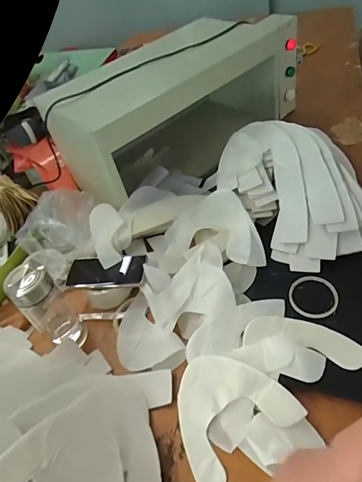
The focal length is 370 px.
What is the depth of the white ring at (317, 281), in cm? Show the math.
Edges: (288, 297), (338, 297)
Actual size ≈ 9.5 cm
Apparent size = 338 - 288 = 50 px
Depth = focal length × actual size / apparent size = 370 × 9.5 / 50 = 70.3 cm
